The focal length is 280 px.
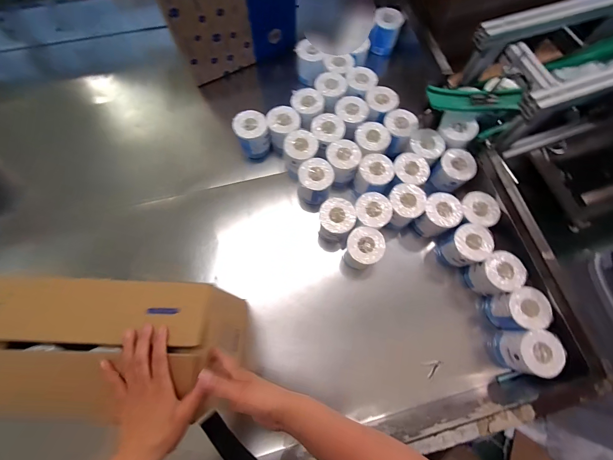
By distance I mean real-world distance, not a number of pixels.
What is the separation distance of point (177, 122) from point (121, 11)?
552 mm

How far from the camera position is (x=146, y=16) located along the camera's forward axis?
116.0 cm

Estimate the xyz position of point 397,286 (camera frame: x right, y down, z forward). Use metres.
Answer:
(0.255, 0.156, 0.793)

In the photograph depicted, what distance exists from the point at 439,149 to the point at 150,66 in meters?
1.273

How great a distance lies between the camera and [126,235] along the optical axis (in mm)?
1169

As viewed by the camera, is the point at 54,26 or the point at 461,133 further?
the point at 54,26

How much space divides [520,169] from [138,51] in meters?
2.240

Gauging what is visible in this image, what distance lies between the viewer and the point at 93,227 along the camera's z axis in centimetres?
106.2

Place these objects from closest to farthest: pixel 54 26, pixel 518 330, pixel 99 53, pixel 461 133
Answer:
pixel 518 330 → pixel 461 133 → pixel 54 26 → pixel 99 53

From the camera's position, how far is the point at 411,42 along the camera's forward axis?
103.0cm

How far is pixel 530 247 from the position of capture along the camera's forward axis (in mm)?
709

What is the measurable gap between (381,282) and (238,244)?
49.1 centimetres

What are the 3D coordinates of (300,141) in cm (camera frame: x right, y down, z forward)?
(-1.7, -25.7, 82.2)

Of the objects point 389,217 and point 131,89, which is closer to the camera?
point 389,217

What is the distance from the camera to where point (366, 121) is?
86.4 cm

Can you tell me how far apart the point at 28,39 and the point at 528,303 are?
1.762 meters

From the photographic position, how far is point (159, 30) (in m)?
1.222

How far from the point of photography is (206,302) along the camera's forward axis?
45.3cm

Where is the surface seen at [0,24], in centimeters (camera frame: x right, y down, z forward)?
(-109.9, -74.0, 102.3)

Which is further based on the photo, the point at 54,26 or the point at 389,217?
the point at 54,26

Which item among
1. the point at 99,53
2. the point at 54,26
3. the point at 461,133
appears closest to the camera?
the point at 461,133

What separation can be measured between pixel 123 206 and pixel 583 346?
58.99 inches

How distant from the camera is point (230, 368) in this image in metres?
0.430
